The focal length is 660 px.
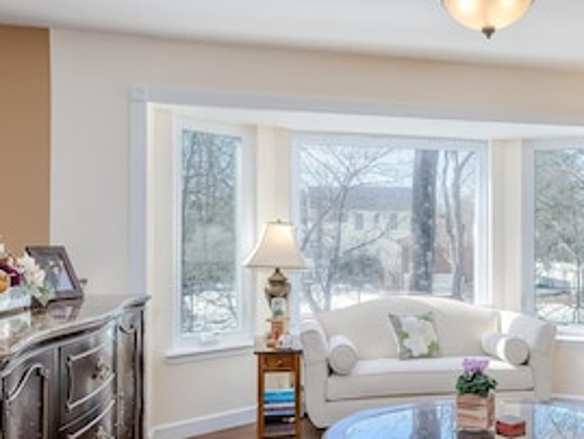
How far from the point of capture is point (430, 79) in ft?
14.8

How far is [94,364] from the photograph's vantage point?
2790mm

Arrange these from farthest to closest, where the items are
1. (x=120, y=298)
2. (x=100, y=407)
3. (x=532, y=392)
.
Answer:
(x=532, y=392) → (x=120, y=298) → (x=100, y=407)

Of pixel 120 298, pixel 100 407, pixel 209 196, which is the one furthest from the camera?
pixel 209 196

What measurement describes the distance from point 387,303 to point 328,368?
2.92ft

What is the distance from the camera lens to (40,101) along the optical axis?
14.3ft

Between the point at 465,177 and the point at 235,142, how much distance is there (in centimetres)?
184

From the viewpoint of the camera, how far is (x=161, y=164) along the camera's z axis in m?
4.76

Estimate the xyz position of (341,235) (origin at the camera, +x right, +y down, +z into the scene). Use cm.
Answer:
(42, 13, 532)

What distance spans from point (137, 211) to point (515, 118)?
8.47 ft

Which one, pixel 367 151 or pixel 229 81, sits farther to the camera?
pixel 367 151

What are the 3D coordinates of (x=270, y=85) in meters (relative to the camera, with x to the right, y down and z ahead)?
(-0.11, -0.86, 4.48)

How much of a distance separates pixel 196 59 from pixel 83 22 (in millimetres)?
638

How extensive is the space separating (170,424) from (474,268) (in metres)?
2.57

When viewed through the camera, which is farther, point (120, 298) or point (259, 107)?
point (259, 107)

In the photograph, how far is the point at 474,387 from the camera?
2.66m

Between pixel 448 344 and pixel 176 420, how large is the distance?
6.35 ft

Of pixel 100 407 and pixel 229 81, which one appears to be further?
pixel 229 81

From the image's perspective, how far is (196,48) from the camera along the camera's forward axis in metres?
4.47

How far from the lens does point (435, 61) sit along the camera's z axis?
4520 mm

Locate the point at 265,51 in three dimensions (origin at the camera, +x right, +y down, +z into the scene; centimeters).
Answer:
(-13, -108, 449)

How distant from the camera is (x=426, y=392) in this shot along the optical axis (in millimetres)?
4176

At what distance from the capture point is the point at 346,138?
529 centimetres
